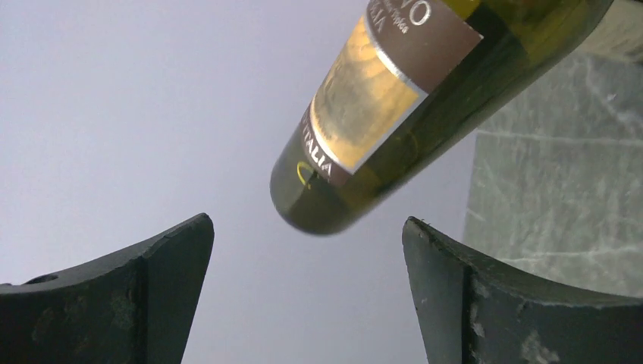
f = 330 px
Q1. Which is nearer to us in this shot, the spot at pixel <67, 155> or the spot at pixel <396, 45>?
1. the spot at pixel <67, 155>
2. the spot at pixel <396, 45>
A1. 2

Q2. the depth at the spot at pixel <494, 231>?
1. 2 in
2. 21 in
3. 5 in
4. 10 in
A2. 2

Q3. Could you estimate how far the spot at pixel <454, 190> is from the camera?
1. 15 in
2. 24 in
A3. 2

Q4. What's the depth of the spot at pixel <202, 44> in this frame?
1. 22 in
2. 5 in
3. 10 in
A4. 1

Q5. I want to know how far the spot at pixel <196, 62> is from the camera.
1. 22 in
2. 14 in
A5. 1

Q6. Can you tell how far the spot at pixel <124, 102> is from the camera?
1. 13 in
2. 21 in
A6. 2

